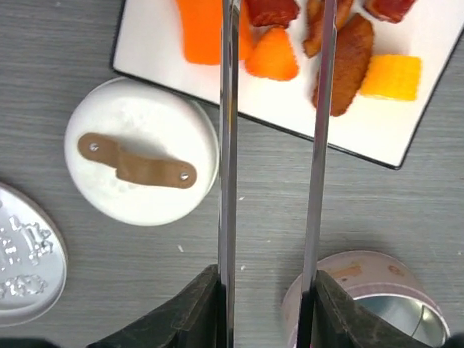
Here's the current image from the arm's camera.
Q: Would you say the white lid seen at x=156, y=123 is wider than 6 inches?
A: no
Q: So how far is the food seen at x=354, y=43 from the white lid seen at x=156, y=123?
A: roughly 5.6 inches
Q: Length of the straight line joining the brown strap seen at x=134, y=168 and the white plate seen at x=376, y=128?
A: Straight line: 6.7 inches.
